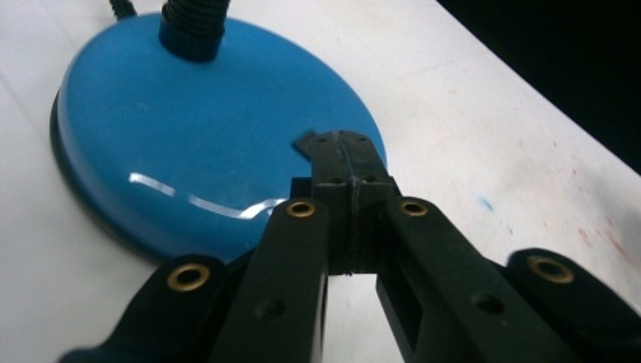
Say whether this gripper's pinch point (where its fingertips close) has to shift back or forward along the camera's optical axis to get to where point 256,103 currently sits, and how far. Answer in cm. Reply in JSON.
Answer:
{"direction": "forward", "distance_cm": 3.3}

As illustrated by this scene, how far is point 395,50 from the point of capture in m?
0.31

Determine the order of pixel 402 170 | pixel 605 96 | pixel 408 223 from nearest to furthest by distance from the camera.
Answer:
pixel 408 223 < pixel 402 170 < pixel 605 96

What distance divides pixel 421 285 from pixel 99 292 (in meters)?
0.09

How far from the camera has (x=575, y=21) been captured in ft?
1.36

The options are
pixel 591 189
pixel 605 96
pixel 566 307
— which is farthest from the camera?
pixel 605 96

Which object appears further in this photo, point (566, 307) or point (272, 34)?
point (272, 34)

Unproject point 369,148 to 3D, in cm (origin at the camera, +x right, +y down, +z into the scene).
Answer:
(1.6, -1.1, 10.6)

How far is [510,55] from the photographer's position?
1.567 feet

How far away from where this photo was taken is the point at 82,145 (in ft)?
0.34

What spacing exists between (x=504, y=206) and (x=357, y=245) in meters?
0.19

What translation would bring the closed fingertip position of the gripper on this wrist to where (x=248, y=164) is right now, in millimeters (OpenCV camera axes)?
(-31, -2, 12)

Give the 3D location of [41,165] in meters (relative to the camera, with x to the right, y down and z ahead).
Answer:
(-0.096, -0.006, 0.112)

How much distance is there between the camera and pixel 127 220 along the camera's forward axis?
10.2 centimetres

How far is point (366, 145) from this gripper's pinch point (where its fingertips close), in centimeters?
1.3

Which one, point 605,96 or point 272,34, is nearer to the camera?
point 272,34

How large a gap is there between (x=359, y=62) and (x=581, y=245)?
22.1 cm

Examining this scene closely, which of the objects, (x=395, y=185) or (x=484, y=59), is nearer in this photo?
(x=395, y=185)

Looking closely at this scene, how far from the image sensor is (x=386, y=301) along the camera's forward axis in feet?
0.27

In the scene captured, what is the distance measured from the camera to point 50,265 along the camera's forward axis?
9.7 cm

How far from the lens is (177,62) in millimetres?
134

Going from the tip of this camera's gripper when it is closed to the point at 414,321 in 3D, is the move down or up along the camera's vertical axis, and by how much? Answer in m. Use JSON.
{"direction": "down", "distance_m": 0.035}

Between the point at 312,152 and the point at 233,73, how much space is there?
6.8 cm

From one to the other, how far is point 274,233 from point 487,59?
46.4 centimetres

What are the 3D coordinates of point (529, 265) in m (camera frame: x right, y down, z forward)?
(0.039, 0.016, 0.061)

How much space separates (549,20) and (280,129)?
0.47 metres

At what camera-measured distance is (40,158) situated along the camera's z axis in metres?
0.11
